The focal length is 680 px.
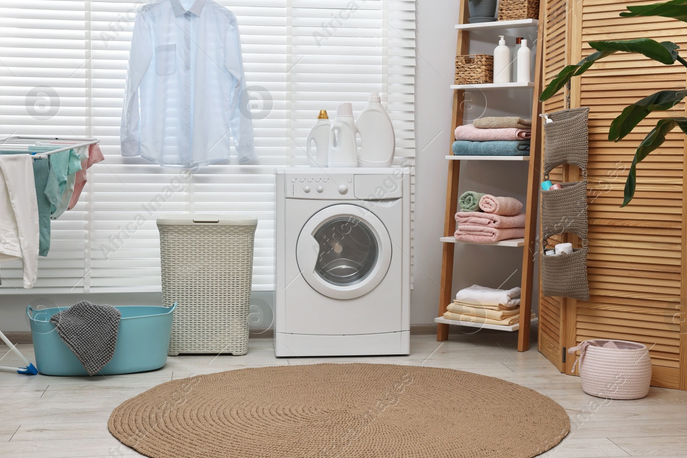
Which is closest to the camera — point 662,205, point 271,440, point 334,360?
point 271,440

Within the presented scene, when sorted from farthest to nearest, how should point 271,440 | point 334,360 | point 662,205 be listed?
point 334,360 > point 662,205 > point 271,440

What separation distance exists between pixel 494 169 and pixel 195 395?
1.94 metres

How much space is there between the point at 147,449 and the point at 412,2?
2472mm

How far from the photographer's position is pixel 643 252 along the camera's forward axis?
2540mm

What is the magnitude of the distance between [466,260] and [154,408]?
1.86m

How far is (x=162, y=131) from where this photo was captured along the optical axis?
3167 mm

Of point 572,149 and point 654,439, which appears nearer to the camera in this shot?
point 654,439

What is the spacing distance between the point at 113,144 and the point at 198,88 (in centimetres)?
52

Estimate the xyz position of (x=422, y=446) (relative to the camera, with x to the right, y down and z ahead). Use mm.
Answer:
(225, 613, 1948)

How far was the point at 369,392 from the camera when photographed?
2.46 m

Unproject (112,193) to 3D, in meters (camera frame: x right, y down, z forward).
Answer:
(-1.10, -0.17, 3.29)

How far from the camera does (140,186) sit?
3.31m

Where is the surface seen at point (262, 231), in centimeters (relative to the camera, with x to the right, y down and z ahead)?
(-40, 1, 339)

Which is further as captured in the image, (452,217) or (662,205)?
(452,217)

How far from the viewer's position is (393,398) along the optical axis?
2.41 metres

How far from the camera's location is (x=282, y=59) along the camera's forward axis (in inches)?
133

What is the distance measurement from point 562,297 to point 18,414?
2012 millimetres

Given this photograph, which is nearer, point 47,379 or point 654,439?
point 654,439

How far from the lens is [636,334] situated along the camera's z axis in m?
2.58

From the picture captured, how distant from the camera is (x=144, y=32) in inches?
124

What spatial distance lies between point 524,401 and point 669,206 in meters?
0.90

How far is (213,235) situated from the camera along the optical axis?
302 cm
